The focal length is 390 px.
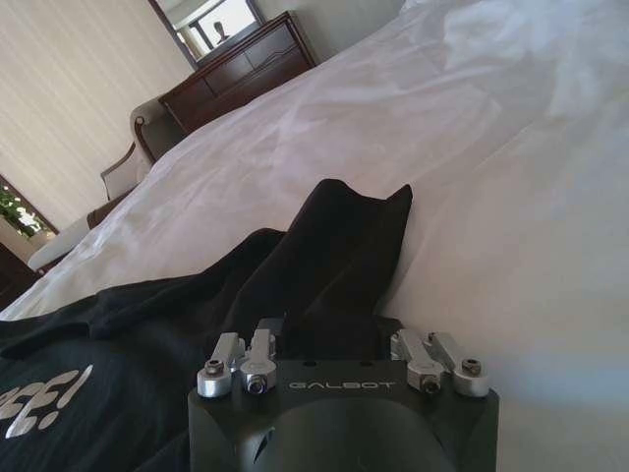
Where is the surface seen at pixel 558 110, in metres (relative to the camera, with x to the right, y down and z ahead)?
(0.173, -0.089, 0.265)

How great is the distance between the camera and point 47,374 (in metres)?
0.34

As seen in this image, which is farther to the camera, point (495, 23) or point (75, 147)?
point (75, 147)

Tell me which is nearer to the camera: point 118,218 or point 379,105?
point 379,105

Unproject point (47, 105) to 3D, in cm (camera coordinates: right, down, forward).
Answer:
(-237.8, -121.0, 345.5)

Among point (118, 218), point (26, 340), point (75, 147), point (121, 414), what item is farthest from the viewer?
point (75, 147)

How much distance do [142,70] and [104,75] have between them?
344 millimetres

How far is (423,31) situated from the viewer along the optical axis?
650 mm

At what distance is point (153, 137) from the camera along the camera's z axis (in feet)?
9.54

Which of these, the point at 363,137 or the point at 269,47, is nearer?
the point at 363,137

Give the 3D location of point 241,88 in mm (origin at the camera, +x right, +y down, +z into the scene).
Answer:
(-508, -1111, 2838)

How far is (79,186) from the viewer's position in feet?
12.69

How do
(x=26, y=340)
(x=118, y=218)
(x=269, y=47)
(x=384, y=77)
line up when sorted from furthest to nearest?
(x=269, y=47)
(x=118, y=218)
(x=384, y=77)
(x=26, y=340)

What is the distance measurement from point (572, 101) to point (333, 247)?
19.4cm

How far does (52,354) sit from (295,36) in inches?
107.50

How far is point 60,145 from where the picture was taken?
3647mm

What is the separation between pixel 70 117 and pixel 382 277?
4137 millimetres

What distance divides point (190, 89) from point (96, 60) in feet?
3.50

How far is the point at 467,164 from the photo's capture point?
0.27 m

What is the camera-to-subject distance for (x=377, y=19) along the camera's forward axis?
9.726 ft

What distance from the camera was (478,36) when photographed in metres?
0.49

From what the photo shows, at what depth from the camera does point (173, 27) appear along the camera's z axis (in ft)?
9.96

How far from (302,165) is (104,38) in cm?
352.2
